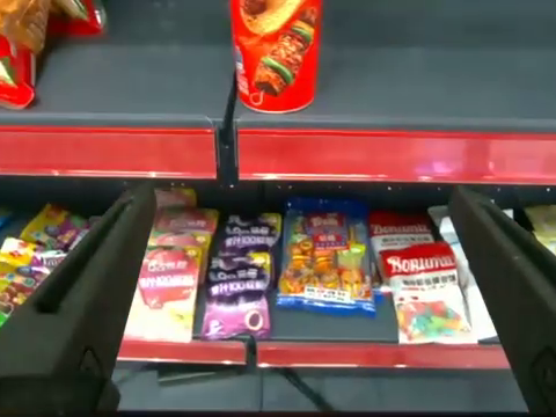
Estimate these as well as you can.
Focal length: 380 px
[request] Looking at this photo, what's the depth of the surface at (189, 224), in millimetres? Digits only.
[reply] 694
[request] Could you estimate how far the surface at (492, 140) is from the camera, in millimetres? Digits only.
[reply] 281
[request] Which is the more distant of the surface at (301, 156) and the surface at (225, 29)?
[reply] surface at (225, 29)
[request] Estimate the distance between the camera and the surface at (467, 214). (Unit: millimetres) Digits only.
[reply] 117
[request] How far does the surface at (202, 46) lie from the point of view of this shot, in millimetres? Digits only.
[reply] 375
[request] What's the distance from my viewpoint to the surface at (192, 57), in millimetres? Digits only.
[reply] 361
